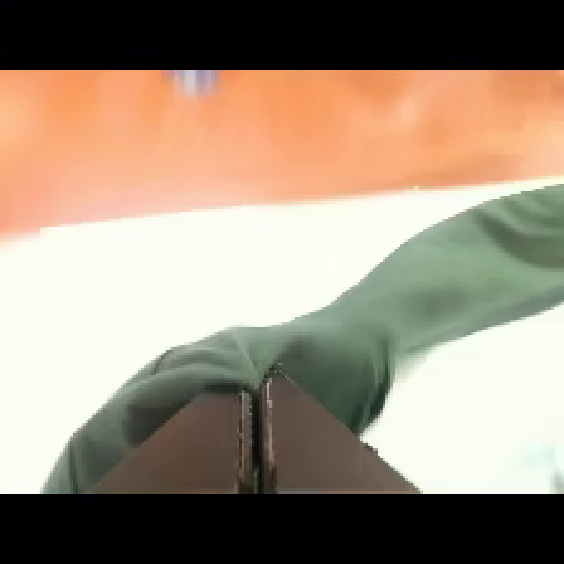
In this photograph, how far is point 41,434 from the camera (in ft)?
1.857
